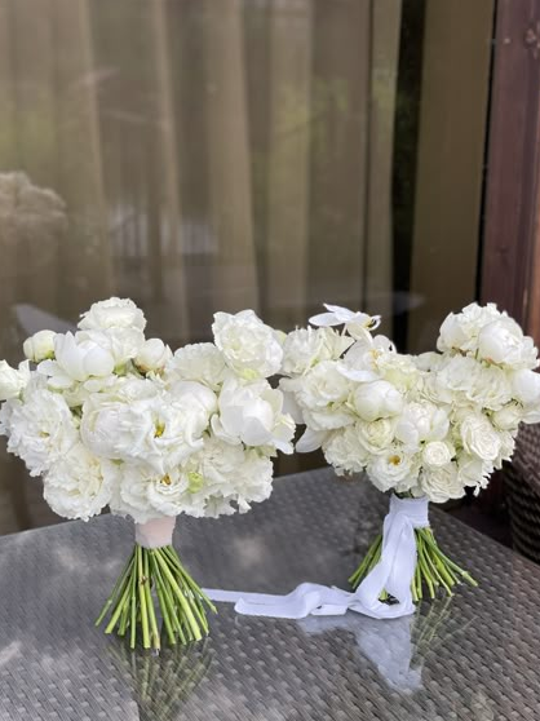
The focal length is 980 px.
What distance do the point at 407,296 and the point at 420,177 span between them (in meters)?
0.34

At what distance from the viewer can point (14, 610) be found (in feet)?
4.72

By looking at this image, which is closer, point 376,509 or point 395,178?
point 376,509

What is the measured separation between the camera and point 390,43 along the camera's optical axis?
8.56 feet

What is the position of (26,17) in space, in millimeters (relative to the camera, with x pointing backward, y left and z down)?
(-2154, 531, -748)

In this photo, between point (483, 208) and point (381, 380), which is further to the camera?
point (483, 208)

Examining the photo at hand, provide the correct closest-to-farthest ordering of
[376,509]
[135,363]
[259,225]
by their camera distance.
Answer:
[135,363], [376,509], [259,225]

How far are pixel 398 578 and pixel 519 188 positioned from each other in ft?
4.77

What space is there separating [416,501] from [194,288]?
1.22 meters

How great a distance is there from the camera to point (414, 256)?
282 cm

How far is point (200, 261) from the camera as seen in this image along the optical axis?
250 cm

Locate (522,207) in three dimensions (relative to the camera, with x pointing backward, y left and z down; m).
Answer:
(-2.57, -0.66, -0.40)

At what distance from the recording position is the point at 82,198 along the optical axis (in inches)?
90.9

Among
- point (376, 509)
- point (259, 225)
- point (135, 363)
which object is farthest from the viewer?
point (259, 225)

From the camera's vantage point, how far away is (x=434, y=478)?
4.34 feet

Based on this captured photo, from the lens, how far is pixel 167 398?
1162mm

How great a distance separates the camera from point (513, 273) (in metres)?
2.62

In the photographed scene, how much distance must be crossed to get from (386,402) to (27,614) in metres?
0.62

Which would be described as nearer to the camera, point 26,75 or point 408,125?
point 26,75

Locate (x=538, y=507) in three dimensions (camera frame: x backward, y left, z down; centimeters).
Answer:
(-192, -53, 29)

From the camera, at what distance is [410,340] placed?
288 cm

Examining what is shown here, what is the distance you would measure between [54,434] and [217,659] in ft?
1.27

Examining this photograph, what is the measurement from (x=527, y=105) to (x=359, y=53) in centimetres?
45
